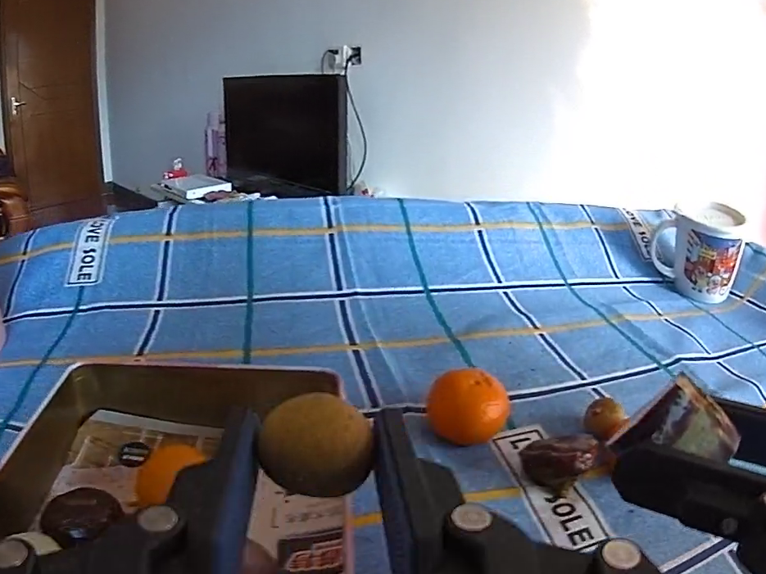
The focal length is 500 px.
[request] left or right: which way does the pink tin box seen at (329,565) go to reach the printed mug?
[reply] right
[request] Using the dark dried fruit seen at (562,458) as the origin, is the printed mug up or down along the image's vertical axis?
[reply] up
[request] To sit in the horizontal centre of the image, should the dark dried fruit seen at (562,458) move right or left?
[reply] left
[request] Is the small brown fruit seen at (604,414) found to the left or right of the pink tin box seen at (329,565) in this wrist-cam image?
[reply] right
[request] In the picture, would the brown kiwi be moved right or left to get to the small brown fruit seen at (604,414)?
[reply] right
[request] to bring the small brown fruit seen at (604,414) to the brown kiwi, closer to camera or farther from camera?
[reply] closer
